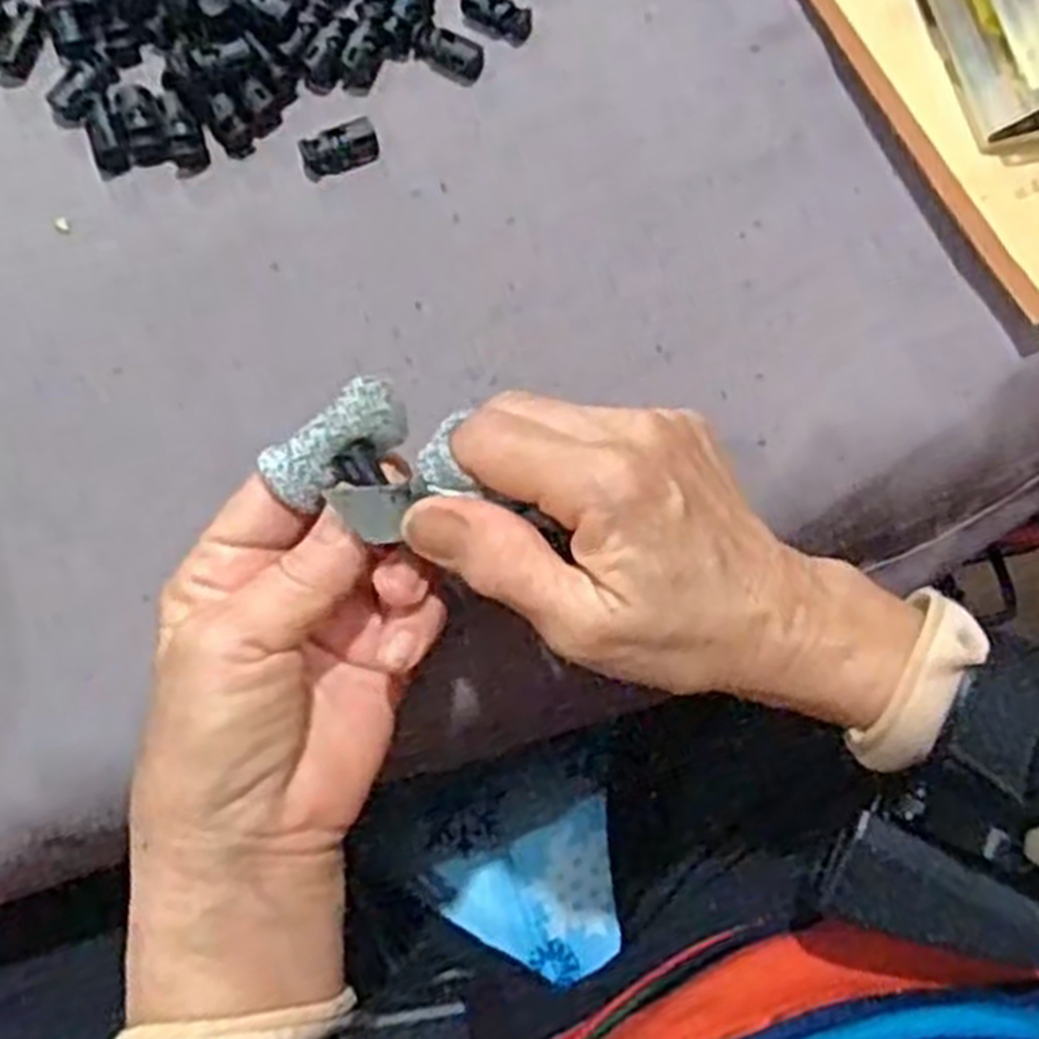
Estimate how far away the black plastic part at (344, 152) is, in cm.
39.7
